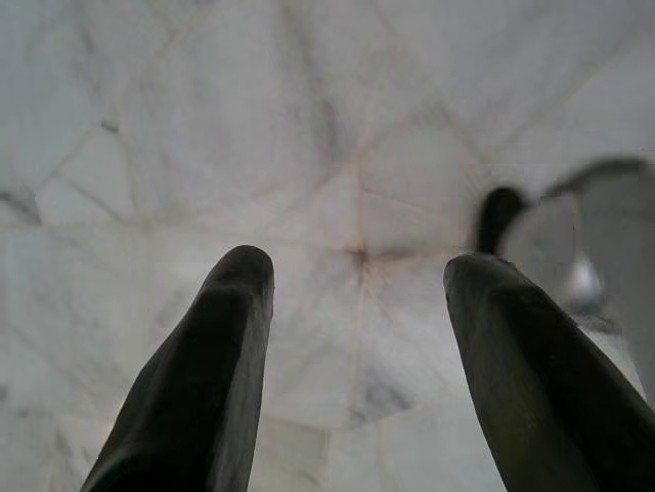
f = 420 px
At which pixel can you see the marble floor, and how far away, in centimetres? [306, 122], 63cm
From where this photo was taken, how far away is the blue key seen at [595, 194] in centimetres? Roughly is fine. Not found
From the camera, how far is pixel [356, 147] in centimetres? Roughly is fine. 62
